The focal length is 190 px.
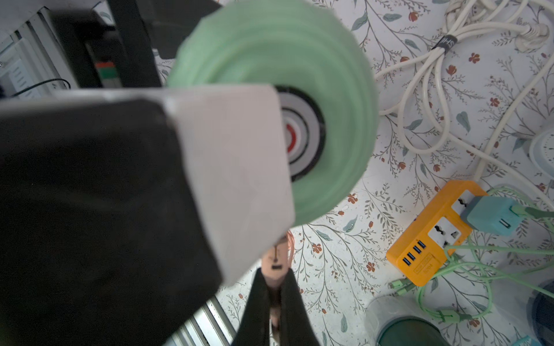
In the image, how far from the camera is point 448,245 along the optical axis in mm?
275

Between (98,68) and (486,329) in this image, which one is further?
(486,329)

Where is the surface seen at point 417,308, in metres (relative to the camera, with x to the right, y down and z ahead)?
(0.222, 0.202, 0.300)

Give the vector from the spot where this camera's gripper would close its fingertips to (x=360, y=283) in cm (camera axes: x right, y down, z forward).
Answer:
(13.8, 12.0, 21.6)

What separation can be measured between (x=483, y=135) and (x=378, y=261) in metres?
0.252

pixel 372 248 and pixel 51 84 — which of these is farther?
pixel 51 84

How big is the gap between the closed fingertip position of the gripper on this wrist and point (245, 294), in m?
0.277

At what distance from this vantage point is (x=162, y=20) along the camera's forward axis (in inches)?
3.08

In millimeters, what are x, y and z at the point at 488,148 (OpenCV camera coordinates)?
(333, -30, 301)

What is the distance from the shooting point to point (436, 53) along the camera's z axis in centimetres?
28.8

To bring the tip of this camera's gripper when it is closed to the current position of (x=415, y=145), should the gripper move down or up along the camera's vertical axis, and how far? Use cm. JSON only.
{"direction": "up", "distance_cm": 8.8}

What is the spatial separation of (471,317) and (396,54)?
40.0 centimetres

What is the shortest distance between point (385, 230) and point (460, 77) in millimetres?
264

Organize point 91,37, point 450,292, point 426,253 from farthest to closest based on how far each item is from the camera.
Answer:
1. point 450,292
2. point 426,253
3. point 91,37

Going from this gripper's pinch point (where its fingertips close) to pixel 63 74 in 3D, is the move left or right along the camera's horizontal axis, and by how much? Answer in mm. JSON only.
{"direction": "left", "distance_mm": 419}

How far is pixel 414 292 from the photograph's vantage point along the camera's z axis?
0.992 feet

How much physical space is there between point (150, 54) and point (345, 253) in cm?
33.7

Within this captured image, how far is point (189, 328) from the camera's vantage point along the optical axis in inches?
13.07

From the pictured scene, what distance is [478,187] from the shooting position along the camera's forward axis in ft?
0.907

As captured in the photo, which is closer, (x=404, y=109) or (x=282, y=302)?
(x=282, y=302)

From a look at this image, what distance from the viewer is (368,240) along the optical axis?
0.314m

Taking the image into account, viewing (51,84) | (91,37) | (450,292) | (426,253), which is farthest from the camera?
(51,84)

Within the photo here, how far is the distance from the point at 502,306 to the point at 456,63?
1.182 ft

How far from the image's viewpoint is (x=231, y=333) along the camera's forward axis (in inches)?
12.80

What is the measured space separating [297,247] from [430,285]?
0.212 metres

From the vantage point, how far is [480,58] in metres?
0.317

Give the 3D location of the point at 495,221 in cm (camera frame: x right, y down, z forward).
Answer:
(26.4, 5.9, 23.1)
